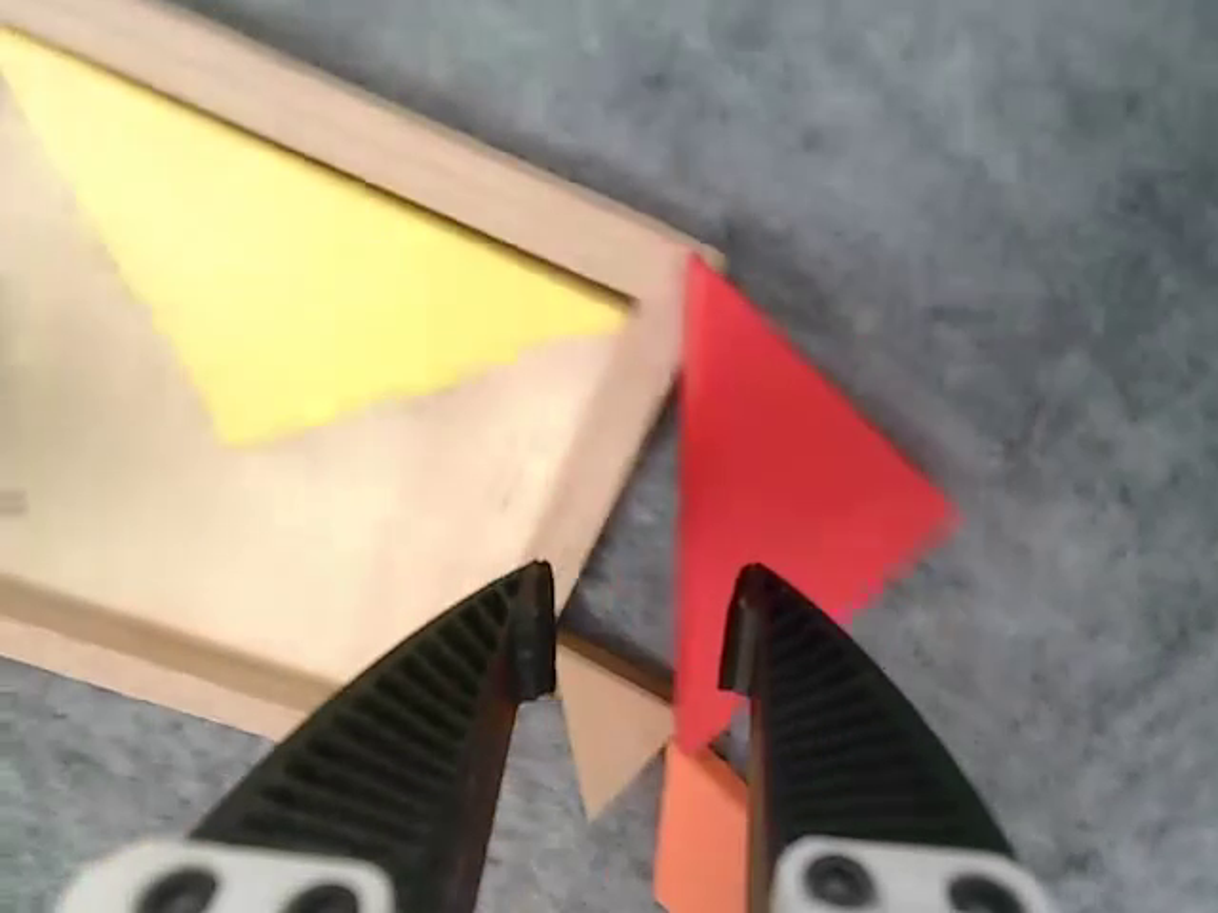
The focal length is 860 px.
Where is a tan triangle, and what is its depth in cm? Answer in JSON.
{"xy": [619, 723], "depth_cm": 17.5}
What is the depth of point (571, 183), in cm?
13.7
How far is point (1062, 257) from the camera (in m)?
0.141
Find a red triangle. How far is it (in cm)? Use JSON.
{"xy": [792, 485], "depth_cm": 15.6}
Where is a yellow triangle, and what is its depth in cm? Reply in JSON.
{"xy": [311, 295], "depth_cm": 14.3}
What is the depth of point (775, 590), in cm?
12.2
